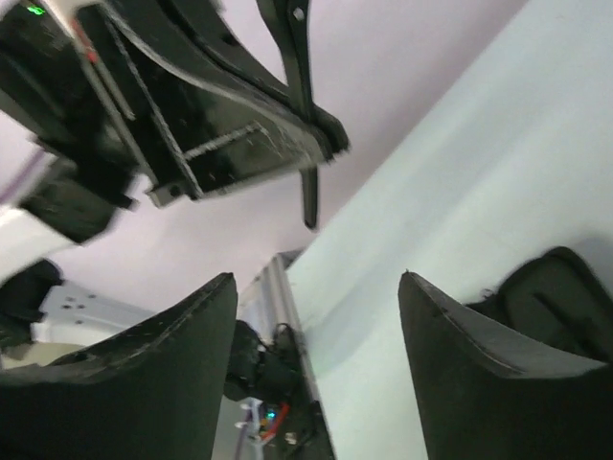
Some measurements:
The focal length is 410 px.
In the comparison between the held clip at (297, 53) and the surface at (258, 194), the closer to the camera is the held clip at (297, 53).
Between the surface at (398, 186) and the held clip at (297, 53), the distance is 52.9 cm.
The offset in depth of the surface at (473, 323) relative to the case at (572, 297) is -24.8 cm.
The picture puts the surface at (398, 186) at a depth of 65.7 cm.
